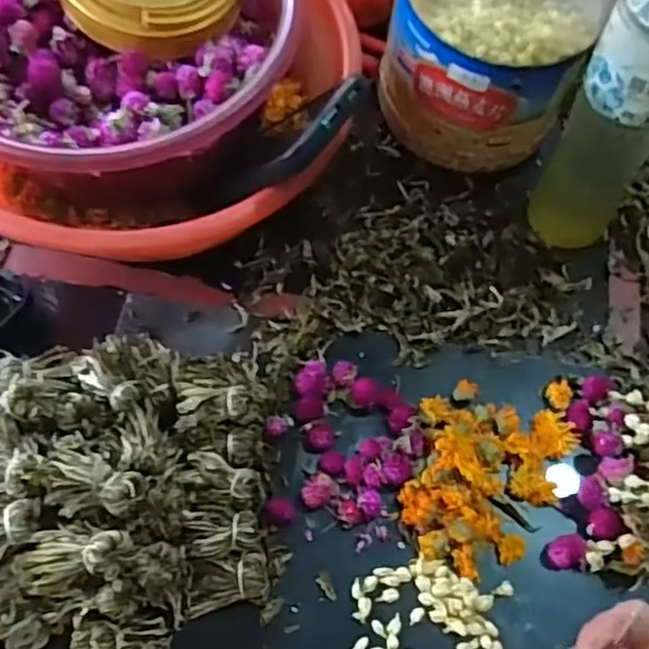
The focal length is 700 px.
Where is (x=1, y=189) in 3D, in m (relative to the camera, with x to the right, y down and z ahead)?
(-0.226, -0.091, 0.509)

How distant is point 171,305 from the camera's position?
50.1cm

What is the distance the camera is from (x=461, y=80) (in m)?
0.487

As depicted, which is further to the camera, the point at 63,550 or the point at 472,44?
the point at 472,44

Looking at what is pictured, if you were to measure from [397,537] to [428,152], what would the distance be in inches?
11.72

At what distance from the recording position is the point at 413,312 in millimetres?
490

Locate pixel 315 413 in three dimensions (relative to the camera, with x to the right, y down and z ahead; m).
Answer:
(-0.006, 0.060, 0.458)

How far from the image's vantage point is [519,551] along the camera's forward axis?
0.416m

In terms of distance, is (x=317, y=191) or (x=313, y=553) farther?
(x=317, y=191)

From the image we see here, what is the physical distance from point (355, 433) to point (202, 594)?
0.464 ft

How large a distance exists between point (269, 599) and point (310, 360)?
0.536 feet

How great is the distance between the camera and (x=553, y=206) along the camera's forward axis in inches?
20.45

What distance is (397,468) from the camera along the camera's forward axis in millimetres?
430

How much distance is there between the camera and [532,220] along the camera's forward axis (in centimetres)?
54.4

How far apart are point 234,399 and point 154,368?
0.064m

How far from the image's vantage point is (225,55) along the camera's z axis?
471mm

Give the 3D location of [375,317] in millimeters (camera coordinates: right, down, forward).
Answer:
(36, -3, 495)

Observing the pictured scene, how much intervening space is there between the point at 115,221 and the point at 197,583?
0.854 feet

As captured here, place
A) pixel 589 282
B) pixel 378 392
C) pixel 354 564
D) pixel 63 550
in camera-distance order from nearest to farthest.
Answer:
pixel 63 550, pixel 354 564, pixel 378 392, pixel 589 282

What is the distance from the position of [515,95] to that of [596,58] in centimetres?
7.4

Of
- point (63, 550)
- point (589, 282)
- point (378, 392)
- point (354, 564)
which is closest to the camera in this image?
point (63, 550)

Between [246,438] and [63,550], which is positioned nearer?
[63,550]

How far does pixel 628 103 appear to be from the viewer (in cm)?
41.7
